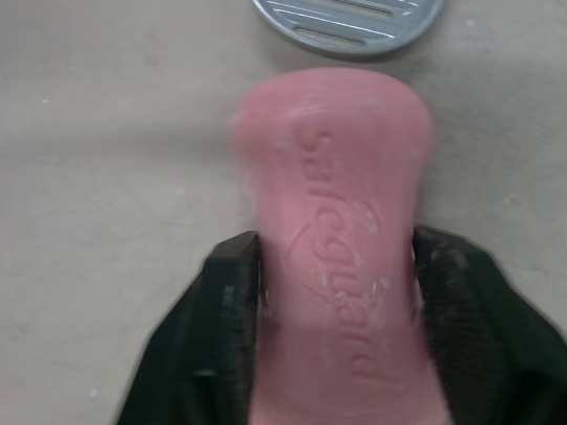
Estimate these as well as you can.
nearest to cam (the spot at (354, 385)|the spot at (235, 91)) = spot at (354, 385)
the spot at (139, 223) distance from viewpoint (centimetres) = 10.2
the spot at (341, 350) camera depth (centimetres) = 8.2
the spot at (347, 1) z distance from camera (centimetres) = 10.6
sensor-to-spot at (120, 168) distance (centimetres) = 10.4
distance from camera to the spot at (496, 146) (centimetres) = 10.3
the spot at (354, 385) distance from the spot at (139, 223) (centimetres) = 6.3
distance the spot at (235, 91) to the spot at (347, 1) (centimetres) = 3.9
